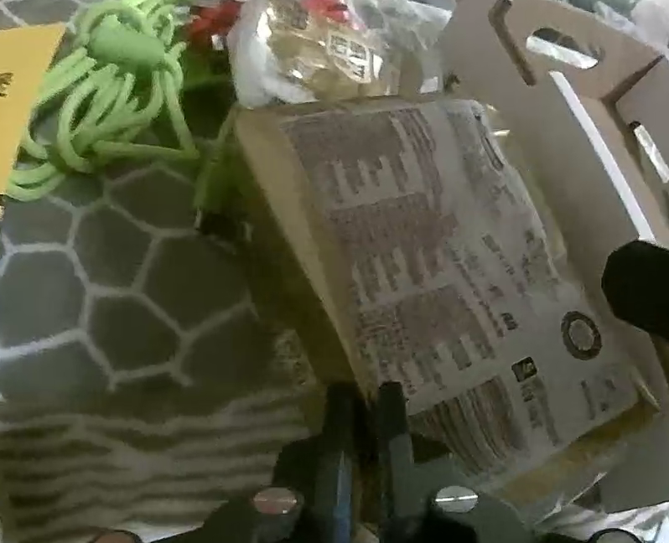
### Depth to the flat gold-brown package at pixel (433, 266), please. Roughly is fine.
14 cm

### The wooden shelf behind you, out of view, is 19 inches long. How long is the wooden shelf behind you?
The wooden shelf is 19 inches long.

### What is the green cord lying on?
The grey hexagon-patterned fabric

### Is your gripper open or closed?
My gripper is closed or nearly closed, with its two fingers close together.

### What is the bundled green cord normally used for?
Tying or fastening things

